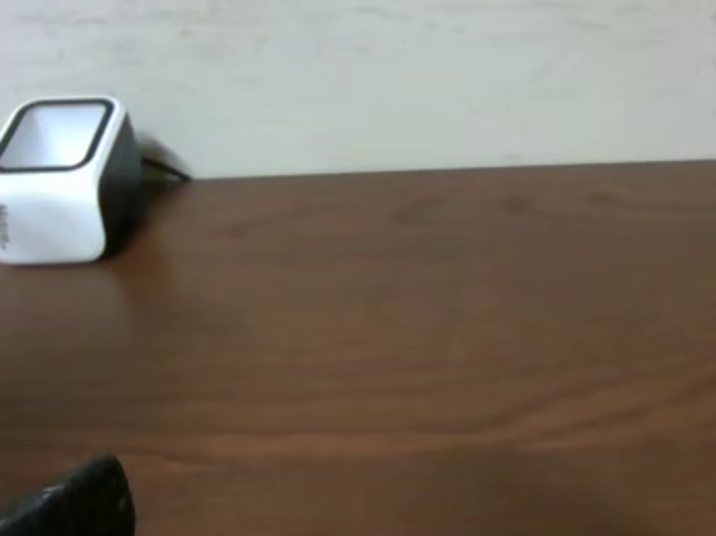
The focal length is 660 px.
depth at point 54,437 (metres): 0.351
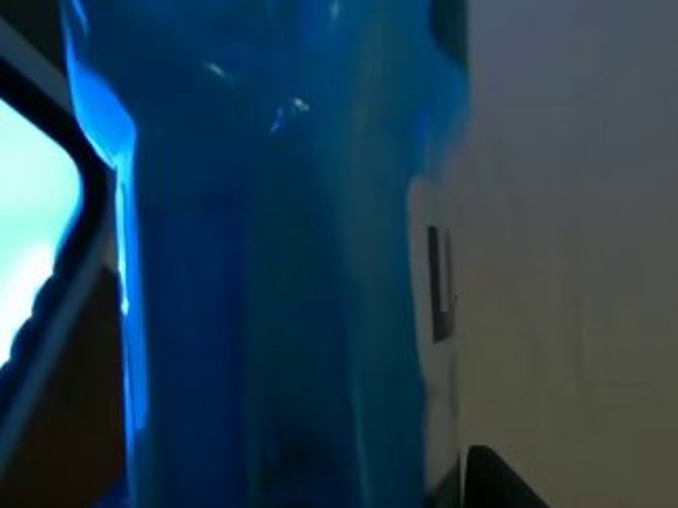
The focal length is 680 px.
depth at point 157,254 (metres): 0.063
